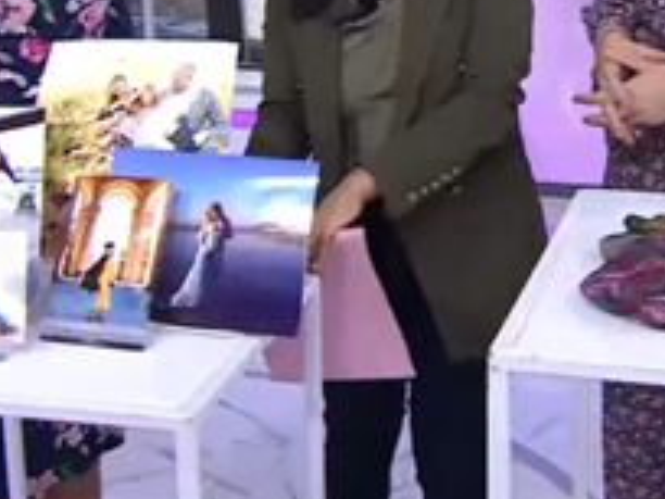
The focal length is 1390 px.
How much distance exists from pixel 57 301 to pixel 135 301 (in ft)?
0.31

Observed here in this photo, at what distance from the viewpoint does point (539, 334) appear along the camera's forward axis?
1.44m

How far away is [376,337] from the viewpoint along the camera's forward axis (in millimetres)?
1765

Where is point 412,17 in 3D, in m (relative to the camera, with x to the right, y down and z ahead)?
(0.10, -0.29, 1.72)

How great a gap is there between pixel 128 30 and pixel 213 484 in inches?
50.9

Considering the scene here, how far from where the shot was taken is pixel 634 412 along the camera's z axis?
1.82m

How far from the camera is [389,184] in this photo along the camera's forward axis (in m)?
1.69

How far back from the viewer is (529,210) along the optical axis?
6.10ft

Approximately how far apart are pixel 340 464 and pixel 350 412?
0.28 ft

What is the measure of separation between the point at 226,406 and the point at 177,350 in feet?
6.10

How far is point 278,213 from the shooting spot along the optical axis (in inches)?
59.3

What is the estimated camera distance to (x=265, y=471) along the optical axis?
303 cm

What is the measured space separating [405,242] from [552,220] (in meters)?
1.73

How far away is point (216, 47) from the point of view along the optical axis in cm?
160

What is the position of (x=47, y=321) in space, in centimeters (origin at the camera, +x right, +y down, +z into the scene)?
(-31, 8, 156)

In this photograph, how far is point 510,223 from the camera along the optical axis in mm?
1827

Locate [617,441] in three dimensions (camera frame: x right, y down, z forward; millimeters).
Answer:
(379, 254, 1848)

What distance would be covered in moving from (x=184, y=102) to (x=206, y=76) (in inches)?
1.8
